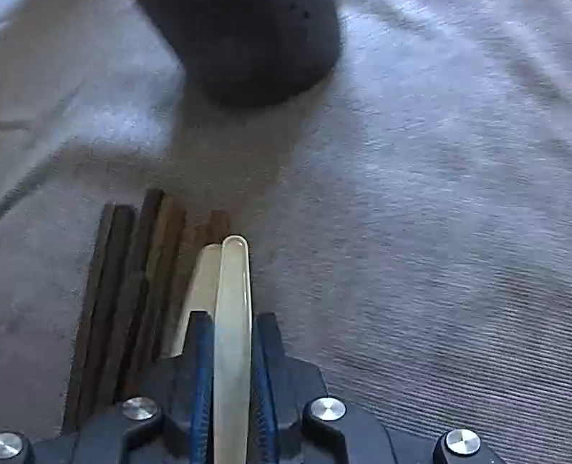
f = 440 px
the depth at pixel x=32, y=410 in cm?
15.1 cm
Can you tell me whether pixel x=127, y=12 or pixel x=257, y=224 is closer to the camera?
pixel x=257, y=224
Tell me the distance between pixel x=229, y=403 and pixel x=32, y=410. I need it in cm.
10.3 cm
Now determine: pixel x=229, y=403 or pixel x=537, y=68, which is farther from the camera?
pixel x=537, y=68
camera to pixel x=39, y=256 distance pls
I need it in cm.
17.9 cm
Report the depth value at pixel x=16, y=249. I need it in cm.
18.4 cm
